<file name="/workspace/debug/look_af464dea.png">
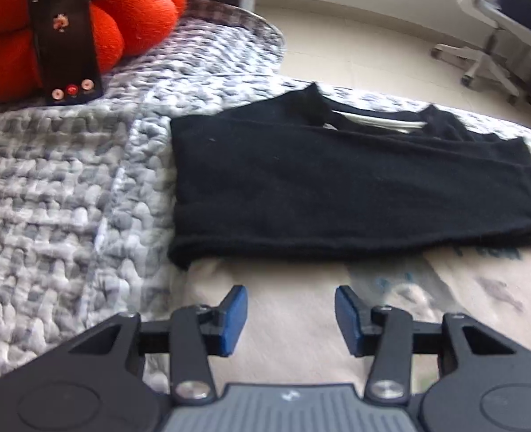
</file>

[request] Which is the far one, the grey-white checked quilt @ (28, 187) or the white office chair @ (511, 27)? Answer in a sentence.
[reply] When the grey-white checked quilt @ (28, 187) and the white office chair @ (511, 27) are compared by camera distance, the farther is the white office chair.
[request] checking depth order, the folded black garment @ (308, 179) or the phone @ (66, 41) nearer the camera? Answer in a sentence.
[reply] The folded black garment @ (308, 179) and the phone @ (66, 41) differ in depth, and the closer of them is the folded black garment.
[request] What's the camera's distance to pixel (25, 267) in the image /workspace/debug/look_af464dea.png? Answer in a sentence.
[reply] Seen from the camera, pixel (25, 267) in the image /workspace/debug/look_af464dea.png lies at a depth of 21.1 cm.
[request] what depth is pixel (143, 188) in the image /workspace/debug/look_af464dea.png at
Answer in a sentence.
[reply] Measured from the camera, pixel (143, 188) in the image /workspace/debug/look_af464dea.png is 24.8 cm away.
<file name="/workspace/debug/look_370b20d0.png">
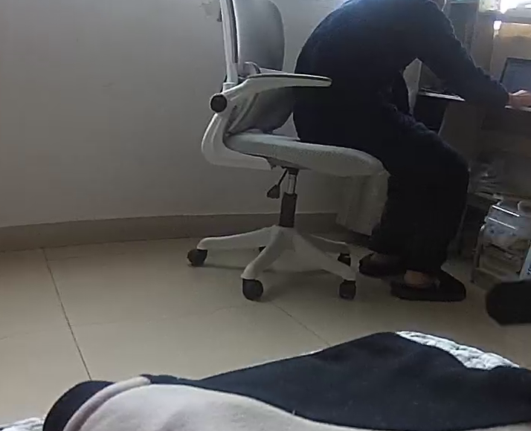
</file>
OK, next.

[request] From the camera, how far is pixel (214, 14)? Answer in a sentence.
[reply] Relative to the camera, pixel (214, 14) sits at a depth of 210.8 cm.
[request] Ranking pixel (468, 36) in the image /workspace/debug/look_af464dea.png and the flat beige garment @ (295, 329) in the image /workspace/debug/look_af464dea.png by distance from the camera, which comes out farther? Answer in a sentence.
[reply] Ranking pixel (468, 36) in the image /workspace/debug/look_af464dea.png and the flat beige garment @ (295, 329) in the image /workspace/debug/look_af464dea.png by depth, the farther comes out as pixel (468, 36) in the image /workspace/debug/look_af464dea.png.
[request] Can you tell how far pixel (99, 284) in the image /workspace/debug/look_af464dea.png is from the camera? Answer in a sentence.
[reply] In camera coordinates, pixel (99, 284) in the image /workspace/debug/look_af464dea.png has a depth of 19.7 cm.
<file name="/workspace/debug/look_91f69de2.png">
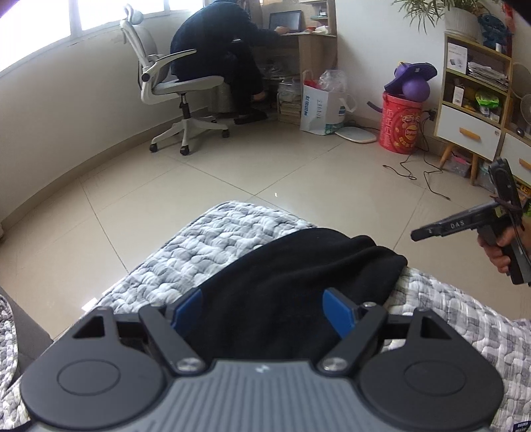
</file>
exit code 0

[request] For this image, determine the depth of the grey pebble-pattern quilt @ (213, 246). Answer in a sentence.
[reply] The grey pebble-pattern quilt @ (213, 246) sits 27.3 cm from the camera.
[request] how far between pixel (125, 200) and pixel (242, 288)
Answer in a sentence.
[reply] In the real scene, pixel (125, 200) and pixel (242, 288) are separated by 118.3 cm, point to point.
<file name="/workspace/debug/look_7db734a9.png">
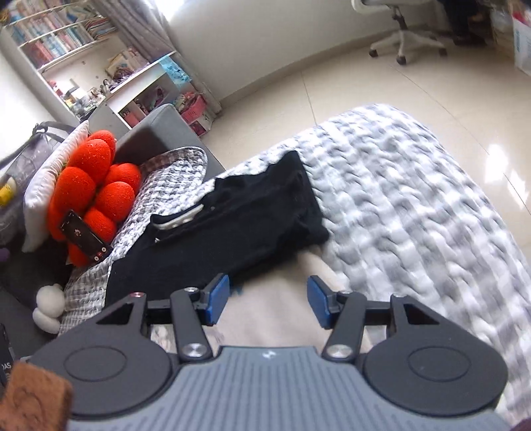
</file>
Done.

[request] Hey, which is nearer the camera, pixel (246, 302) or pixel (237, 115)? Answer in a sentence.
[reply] Of pixel (246, 302) and pixel (237, 115), the shallower in depth is pixel (246, 302).
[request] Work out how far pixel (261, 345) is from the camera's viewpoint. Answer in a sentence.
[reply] Pixel (261, 345) sits 20.0 cm from the camera.
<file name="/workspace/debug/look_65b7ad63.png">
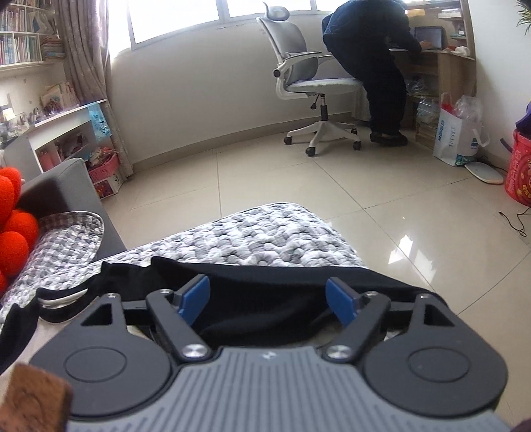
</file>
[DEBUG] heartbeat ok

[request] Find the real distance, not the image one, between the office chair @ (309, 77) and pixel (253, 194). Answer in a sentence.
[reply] Going straight from the office chair @ (309, 77) to pixel (253, 194) covers 99.6 cm.
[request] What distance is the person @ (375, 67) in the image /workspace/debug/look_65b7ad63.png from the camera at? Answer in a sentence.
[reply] The camera depth at the person @ (375, 67) in the image /workspace/debug/look_65b7ad63.png is 128.3 cm.
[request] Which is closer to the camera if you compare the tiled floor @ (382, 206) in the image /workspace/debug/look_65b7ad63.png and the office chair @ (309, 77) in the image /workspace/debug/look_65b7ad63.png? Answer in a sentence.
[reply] Weighing the tiled floor @ (382, 206) in the image /workspace/debug/look_65b7ad63.png against the office chair @ (309, 77) in the image /workspace/debug/look_65b7ad63.png for camera distance, the nearer is the tiled floor.
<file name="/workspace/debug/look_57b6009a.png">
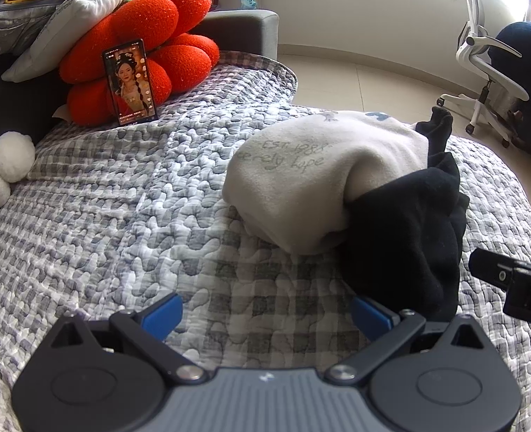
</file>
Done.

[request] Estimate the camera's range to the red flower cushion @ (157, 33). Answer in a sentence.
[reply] From the lens, the red flower cushion @ (157, 33) is about 36.3 cm away.
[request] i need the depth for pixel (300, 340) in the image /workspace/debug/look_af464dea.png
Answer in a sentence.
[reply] Seen from the camera, pixel (300, 340) in the image /workspace/debug/look_af464dea.png lies at a depth of 18.0 cm.
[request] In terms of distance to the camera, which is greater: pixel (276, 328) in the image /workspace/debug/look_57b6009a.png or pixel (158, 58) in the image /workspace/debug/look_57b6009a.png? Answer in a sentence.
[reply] In terms of distance to the camera, between pixel (276, 328) in the image /workspace/debug/look_57b6009a.png and pixel (158, 58) in the image /workspace/debug/look_57b6009a.png the larger belongs to pixel (158, 58) in the image /workspace/debug/look_57b6009a.png.
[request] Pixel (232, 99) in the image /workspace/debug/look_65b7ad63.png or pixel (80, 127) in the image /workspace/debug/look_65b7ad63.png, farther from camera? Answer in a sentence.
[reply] Comparing pixel (232, 99) in the image /workspace/debug/look_65b7ad63.png with pixel (80, 127) in the image /workspace/debug/look_65b7ad63.png, the object at greater depth is pixel (232, 99) in the image /workspace/debug/look_65b7ad63.png.
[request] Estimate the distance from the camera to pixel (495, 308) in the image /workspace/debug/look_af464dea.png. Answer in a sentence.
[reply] Measured from the camera, pixel (495, 308) in the image /workspace/debug/look_af464dea.png is 19.9 cm away.
